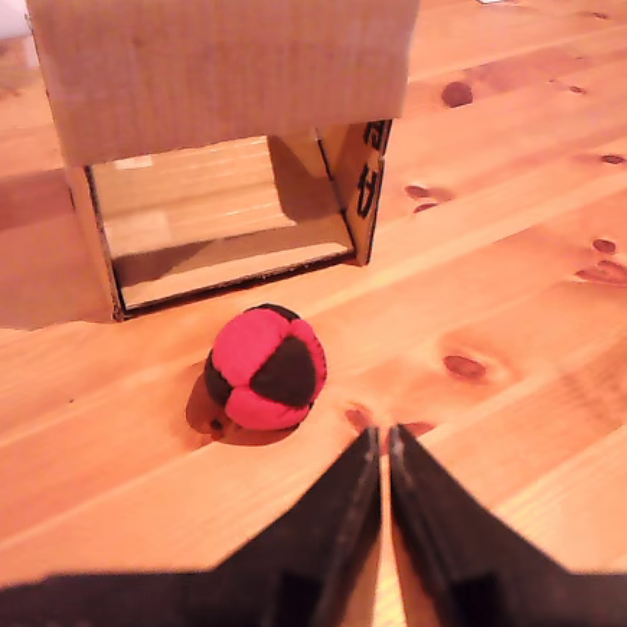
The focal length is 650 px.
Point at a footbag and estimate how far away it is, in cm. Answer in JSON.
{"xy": [268, 371], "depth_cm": 28.8}
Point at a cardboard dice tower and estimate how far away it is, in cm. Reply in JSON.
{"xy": [231, 51], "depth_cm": 25.8}
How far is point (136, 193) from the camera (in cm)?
36.2
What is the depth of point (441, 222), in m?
0.434
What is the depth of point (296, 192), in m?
0.390
